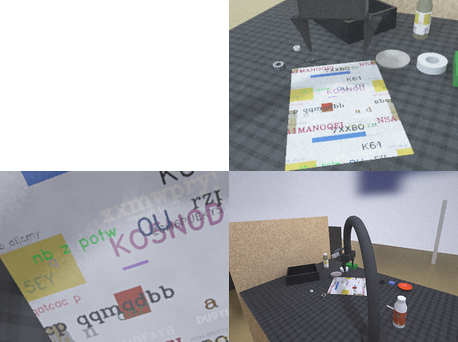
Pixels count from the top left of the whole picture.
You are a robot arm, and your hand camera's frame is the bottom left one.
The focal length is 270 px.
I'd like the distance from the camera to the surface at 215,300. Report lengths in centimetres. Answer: The camera is 21.1 centimetres from the surface at 215,300.
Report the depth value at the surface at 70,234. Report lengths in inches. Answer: It's about 7.8 inches away.
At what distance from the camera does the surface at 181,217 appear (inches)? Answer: I'd estimate 7.3 inches.
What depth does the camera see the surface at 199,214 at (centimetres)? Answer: It's 18.3 centimetres away.
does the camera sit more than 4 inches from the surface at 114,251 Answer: yes
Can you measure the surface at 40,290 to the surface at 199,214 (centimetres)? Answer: The distance is about 13.4 centimetres.
